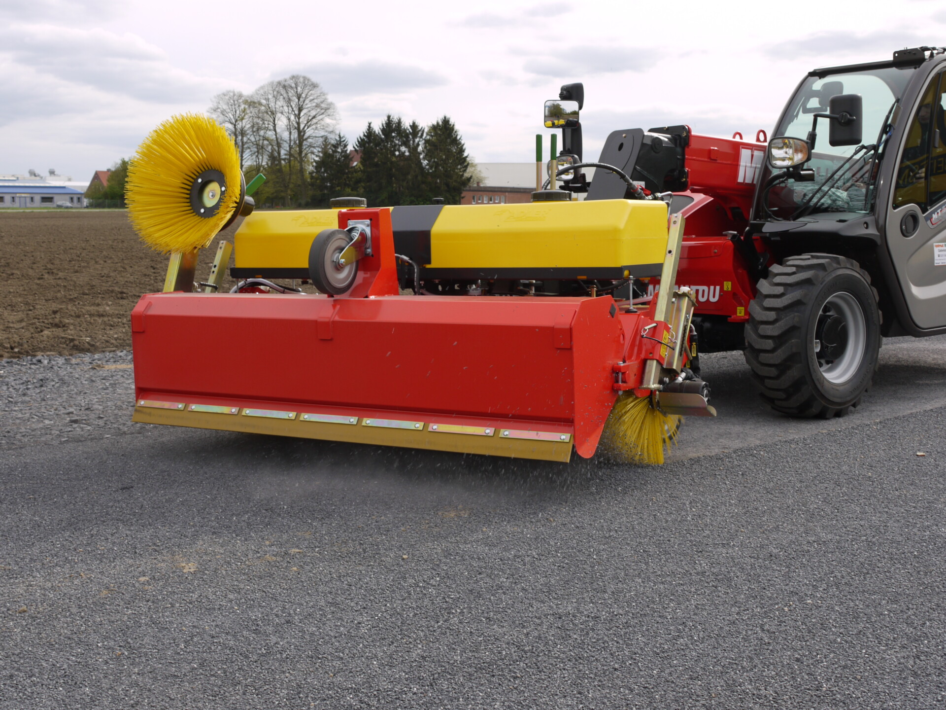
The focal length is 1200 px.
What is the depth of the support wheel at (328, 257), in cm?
461.6
